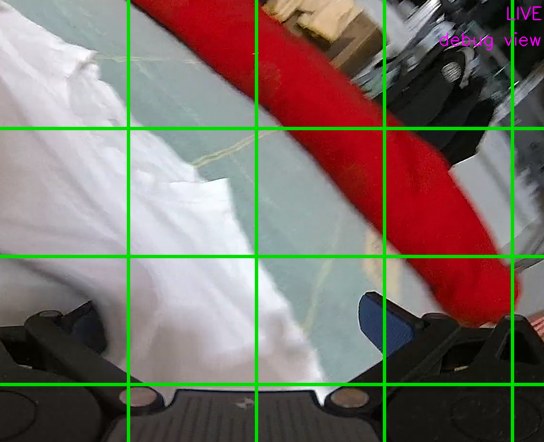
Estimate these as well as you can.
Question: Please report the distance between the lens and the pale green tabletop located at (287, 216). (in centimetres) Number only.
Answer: 35.0

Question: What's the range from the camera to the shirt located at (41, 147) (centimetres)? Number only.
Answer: 16.3

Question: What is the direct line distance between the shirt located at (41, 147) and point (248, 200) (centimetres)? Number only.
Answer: 18.4

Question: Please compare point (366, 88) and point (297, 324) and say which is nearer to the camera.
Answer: point (297, 324)

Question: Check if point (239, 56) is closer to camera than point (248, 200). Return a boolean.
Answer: False

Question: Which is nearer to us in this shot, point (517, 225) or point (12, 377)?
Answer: point (12, 377)

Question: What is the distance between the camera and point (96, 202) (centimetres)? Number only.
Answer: 17.1

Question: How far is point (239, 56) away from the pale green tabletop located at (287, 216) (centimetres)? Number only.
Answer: 27.3

